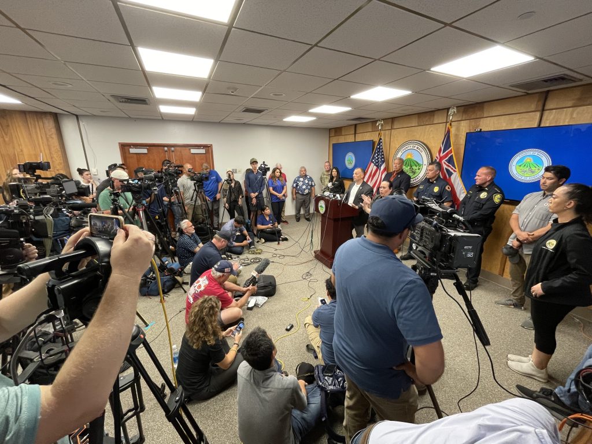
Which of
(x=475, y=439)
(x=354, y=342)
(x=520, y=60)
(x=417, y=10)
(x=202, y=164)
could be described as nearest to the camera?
(x=475, y=439)

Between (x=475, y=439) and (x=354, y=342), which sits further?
(x=354, y=342)

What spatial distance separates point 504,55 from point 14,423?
3309mm

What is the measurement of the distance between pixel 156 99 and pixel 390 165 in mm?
4692

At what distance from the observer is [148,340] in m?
2.40

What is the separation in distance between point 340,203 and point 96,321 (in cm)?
344

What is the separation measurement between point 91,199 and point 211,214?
7.81 feet

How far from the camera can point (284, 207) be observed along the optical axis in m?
6.98

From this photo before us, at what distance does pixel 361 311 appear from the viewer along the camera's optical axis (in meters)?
1.08

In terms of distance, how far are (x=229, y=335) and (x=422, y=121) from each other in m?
4.96

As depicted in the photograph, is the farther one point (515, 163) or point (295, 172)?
point (295, 172)

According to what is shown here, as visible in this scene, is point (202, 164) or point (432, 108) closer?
point (432, 108)

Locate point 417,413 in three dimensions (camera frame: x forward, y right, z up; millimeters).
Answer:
(1765, 910, -1436)

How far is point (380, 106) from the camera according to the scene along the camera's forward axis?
4027 mm

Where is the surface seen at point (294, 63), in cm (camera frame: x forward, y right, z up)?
(222, -1, 150)

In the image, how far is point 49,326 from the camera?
232 centimetres

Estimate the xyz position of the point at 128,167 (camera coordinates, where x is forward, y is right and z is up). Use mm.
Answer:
(5375, -3831, 1237)

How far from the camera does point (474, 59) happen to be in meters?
2.13

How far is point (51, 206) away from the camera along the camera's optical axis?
2396 millimetres

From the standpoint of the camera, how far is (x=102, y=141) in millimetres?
5059

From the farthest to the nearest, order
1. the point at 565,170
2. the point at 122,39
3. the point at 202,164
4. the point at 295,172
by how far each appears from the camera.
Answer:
the point at 295,172 > the point at 202,164 > the point at 565,170 > the point at 122,39

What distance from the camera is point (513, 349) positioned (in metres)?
2.32

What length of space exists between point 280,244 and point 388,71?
3.74 meters
